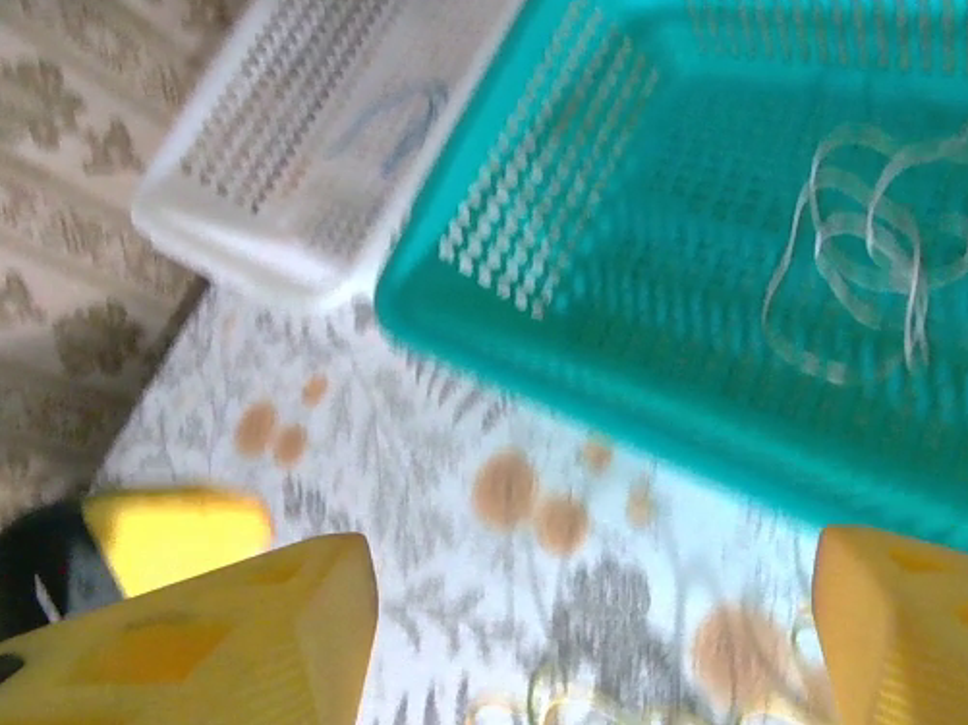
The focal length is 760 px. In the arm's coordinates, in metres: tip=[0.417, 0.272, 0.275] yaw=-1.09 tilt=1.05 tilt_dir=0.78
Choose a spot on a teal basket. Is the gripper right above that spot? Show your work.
Teal basket: pixel (586, 256)
Going straight down, the gripper lands at: (894, 668)
Gap right in the image ≈ -0.120 m
Gap up in the image ≈ 0.217 m
Image right, in the arm's axes = (cos(yaw), sin(yaw)) = (cos(-1.09), sin(-1.09)) = (0.462, -0.887)
Image up, in the arm's axes = (-sin(yaw), cos(yaw)) = (0.887, 0.462)
Move = gap right × image right + gap up × image up = -0.120 × (0.462, -0.887) + 0.217 × (0.887, 0.462) = (0.137, 0.207) m
New position = tip + move = (0.417, 0.272) + (0.137, 0.207) = (0.554, 0.479) m
Length of the move = √(0.137² + 0.207²) = 0.248 m
Lined up (within 0.02 m)? 0.248 ≥ 0.02, so no
